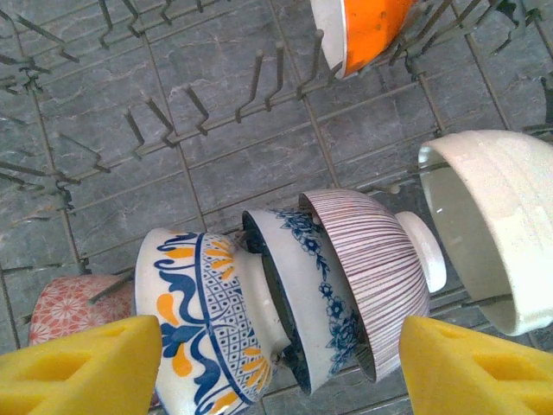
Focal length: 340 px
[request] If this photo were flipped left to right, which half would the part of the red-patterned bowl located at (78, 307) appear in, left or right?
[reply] Right.
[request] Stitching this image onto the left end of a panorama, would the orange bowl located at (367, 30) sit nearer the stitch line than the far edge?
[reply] Yes.
